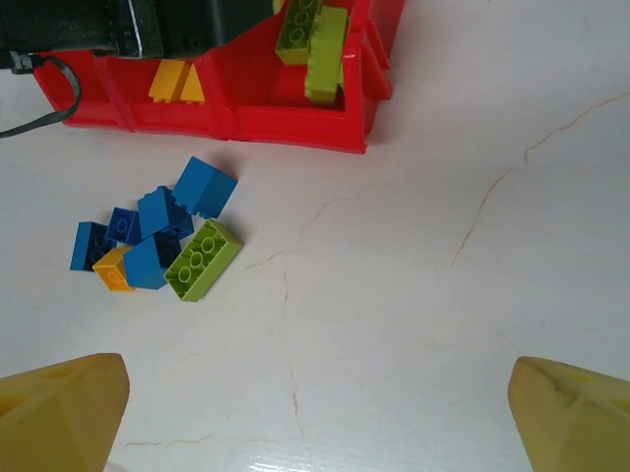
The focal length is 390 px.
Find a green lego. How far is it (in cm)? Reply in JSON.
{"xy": [213, 248], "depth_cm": 30.9}
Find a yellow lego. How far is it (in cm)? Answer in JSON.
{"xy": [110, 267], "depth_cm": 34.9}
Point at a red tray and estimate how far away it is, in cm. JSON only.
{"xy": [246, 100], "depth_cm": 31.0}
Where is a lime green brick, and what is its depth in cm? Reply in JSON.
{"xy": [331, 22], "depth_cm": 28.6}
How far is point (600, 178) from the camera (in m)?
0.224
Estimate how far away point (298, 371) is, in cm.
27.9
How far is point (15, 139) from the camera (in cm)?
52.8
